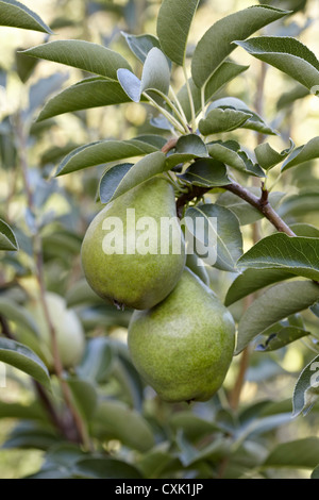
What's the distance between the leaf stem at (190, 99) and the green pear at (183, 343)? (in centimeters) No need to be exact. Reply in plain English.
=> About 16cm apart.
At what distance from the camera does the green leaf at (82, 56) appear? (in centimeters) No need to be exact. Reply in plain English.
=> I'd say 56cm.
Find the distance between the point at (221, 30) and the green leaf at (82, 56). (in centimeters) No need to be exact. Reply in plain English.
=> I'd say 9cm.
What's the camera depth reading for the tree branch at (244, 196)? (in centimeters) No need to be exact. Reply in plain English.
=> 59cm from the camera.
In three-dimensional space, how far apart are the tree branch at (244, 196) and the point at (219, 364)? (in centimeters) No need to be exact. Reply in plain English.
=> Around 11cm, point to point.
